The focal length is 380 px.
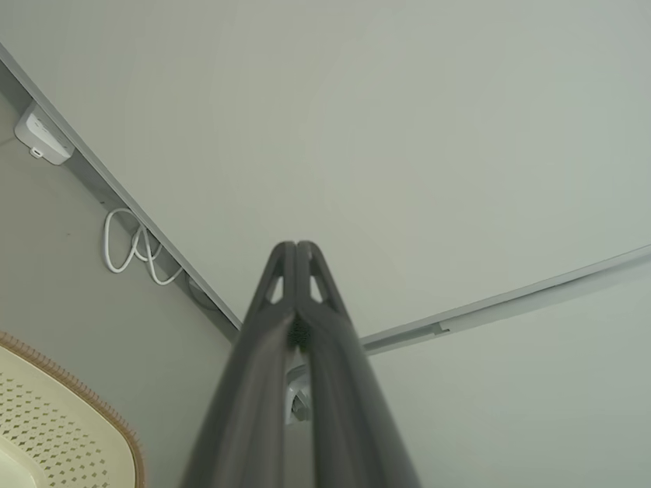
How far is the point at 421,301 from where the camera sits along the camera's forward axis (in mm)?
851

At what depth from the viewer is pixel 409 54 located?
559 mm

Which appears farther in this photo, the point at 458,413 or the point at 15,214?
the point at 458,413

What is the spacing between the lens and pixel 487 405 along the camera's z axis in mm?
1061

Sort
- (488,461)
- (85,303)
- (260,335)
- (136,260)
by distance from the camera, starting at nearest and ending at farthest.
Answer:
1. (260,335)
2. (85,303)
3. (136,260)
4. (488,461)

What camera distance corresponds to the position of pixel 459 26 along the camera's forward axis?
538 millimetres

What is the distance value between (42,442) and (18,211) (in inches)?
13.64

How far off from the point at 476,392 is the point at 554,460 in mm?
471

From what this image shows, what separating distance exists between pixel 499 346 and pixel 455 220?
39.2 centimetres

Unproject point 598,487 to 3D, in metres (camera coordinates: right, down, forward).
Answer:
(0.928, 0.831, 1.320)

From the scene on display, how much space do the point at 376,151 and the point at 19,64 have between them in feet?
1.972

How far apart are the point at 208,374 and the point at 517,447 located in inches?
37.80

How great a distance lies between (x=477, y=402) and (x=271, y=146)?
88.3cm

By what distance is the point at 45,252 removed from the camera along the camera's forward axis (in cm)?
58.1

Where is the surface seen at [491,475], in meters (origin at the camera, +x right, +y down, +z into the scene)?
(0.542, 0.761, 1.280)

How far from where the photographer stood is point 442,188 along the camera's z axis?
0.690 meters

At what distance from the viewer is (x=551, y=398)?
103.6 centimetres

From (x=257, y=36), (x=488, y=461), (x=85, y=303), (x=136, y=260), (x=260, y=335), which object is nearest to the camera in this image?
(x=260, y=335)

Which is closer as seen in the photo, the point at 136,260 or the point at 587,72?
the point at 587,72

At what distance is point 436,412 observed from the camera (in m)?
1.086

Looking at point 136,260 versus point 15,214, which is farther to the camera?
point 136,260

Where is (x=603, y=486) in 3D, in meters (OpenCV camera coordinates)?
(0.943, 0.828, 1.319)

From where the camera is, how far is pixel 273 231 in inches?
29.19
